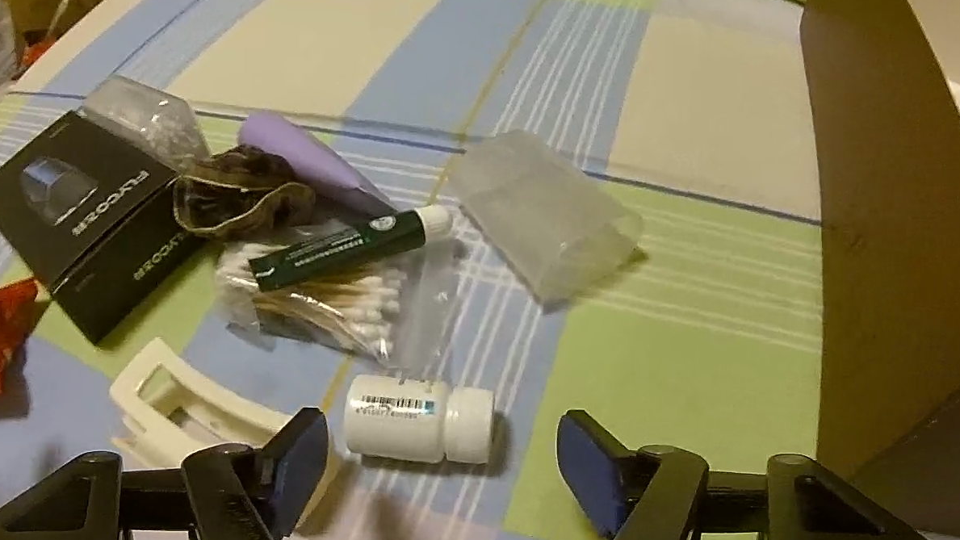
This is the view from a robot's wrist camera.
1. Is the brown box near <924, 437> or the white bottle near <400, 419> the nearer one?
The brown box, by the look of it.
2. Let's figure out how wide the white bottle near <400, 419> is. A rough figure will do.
Approximately 1 in.
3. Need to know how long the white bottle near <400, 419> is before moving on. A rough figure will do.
Maybe 2 in.
